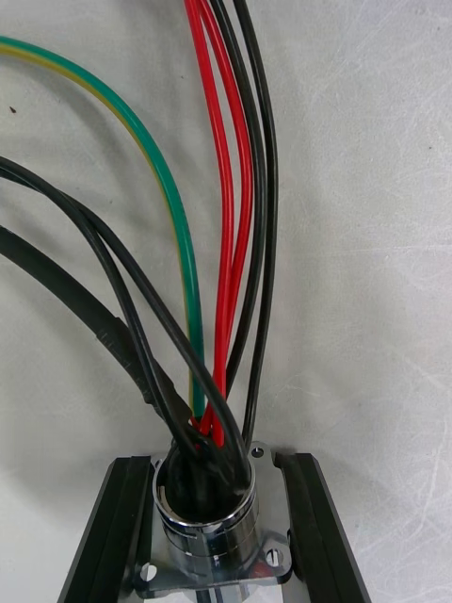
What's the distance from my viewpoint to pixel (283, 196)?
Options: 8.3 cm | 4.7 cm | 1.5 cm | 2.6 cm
8.3 cm
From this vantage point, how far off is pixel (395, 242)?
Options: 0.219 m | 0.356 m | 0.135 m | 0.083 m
0.083 m
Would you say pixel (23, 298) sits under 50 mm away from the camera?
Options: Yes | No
No
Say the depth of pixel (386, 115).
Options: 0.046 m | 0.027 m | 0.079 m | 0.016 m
0.079 m
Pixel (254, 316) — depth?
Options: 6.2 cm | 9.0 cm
9.0 cm
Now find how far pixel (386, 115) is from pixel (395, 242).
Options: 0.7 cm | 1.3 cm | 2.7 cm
2.7 cm
